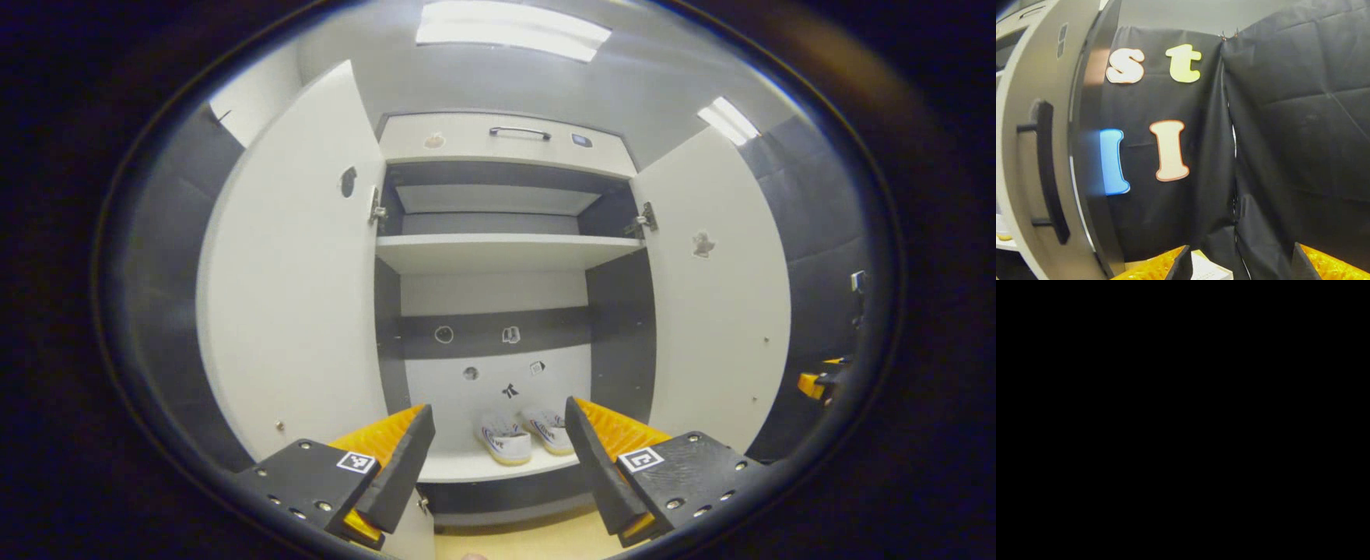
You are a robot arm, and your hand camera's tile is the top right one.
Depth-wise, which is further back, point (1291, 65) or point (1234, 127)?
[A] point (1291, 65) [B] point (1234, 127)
[B] point (1234, 127)
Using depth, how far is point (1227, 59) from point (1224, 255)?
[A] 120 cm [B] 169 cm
[A] 120 cm
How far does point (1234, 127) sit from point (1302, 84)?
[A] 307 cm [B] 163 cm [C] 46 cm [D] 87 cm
[C] 46 cm
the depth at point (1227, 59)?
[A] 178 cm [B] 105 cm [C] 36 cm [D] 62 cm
[B] 105 cm
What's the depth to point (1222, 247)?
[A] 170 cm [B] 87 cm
[B] 87 cm
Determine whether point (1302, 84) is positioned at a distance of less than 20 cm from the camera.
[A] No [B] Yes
[A] No
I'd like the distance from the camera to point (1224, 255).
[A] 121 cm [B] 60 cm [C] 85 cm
[C] 85 cm
